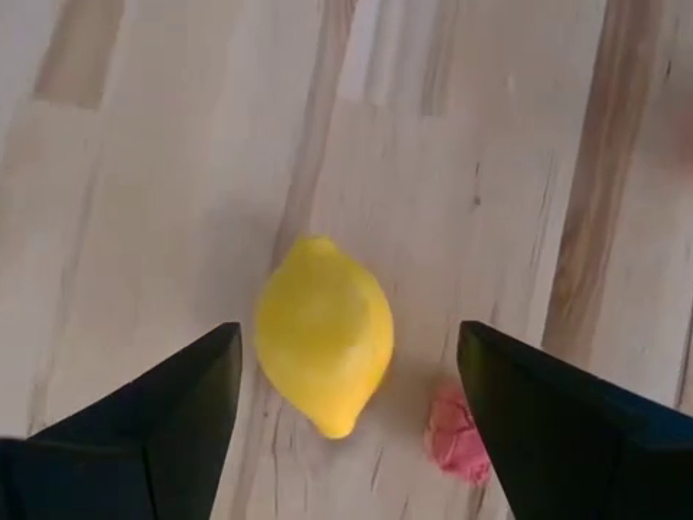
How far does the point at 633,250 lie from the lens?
0.165 m

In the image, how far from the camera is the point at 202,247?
17.4cm

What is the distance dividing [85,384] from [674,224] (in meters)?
0.219

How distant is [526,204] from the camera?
0.553ft

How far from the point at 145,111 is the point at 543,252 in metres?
0.158

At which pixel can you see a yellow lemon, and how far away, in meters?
(325, 335), 0.131 meters

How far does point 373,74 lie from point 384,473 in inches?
5.66

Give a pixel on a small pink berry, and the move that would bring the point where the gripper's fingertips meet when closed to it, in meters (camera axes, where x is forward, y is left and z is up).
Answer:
(459,432), offset (0.035, -0.032, -0.033)

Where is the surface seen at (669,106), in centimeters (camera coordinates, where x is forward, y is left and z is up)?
(16.8, -11.0, 5.3)

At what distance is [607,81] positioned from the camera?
0.170 m

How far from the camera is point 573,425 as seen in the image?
0.224ft

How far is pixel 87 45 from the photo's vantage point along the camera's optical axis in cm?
18.3

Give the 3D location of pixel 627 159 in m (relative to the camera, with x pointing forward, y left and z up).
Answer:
(0.167, -0.096, 0.034)

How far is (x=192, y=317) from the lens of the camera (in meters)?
0.172

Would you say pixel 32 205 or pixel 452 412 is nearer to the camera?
pixel 452 412

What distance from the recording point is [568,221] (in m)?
0.167
